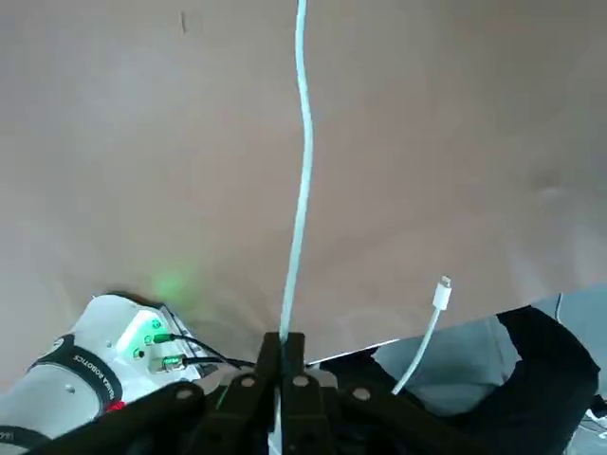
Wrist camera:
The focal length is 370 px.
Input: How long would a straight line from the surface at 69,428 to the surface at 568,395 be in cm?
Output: 99
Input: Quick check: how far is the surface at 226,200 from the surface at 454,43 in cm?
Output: 33
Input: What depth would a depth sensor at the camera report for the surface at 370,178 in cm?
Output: 46
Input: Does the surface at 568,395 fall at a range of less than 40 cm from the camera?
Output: no
